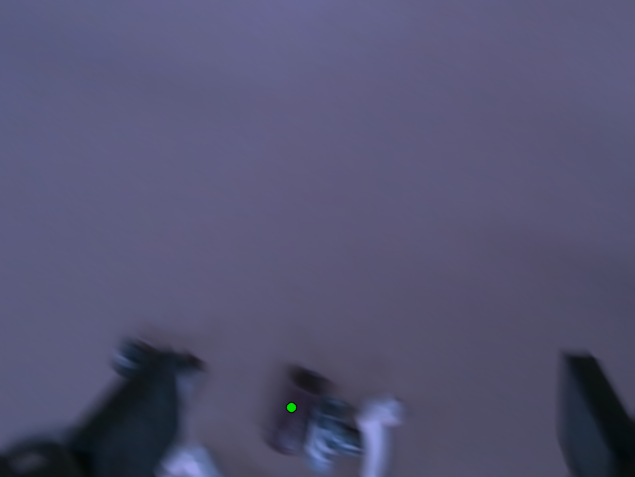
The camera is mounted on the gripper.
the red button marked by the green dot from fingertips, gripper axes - Left by 84 millimetres, then down by 174 millimetres, then forward by 329 millimetres
